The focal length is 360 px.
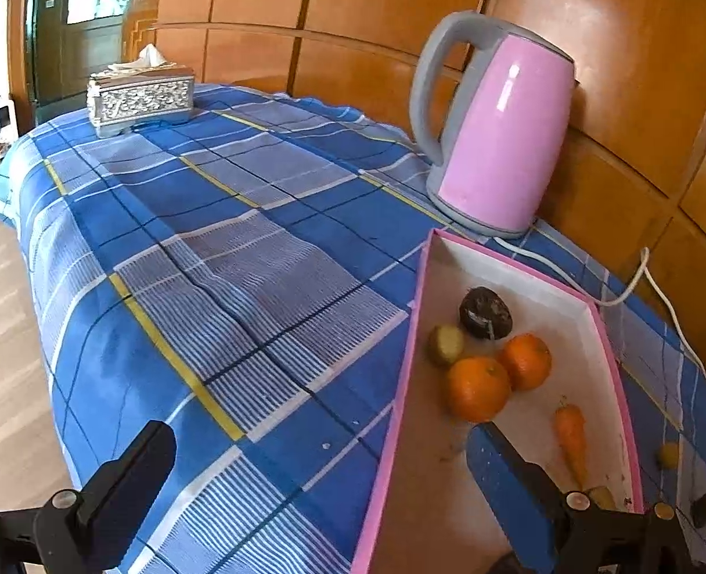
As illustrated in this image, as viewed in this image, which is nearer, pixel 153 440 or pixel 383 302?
pixel 153 440

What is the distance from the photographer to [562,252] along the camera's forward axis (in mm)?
423

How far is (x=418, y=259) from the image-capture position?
1.052 ft

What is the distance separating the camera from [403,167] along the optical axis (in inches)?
19.02

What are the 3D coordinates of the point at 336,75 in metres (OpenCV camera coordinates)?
(-0.024, -0.430, 0.632)

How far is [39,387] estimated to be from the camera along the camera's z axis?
0.571 m

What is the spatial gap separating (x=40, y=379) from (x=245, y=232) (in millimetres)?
758

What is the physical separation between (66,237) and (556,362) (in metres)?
0.437

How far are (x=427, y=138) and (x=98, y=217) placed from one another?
343mm

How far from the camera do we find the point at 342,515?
142 mm

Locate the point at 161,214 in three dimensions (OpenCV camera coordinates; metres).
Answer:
(-0.172, -0.070, 0.286)

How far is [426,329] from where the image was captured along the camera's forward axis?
248 millimetres

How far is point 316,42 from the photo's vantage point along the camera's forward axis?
613 millimetres

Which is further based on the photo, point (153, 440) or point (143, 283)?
point (143, 283)

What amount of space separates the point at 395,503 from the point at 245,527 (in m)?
0.074

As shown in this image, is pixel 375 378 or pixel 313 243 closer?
pixel 375 378

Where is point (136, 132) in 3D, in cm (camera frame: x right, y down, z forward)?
(-32.3, -24.7, 43.8)

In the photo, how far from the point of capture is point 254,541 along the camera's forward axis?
0.129 meters

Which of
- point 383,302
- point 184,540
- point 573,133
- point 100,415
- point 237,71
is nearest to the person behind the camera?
point 184,540

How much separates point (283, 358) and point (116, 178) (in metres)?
0.300

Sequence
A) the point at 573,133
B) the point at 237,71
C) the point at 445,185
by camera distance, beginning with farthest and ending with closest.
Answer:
the point at 237,71 > the point at 573,133 > the point at 445,185

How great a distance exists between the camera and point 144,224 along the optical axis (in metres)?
0.268

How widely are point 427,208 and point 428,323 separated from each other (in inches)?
7.49
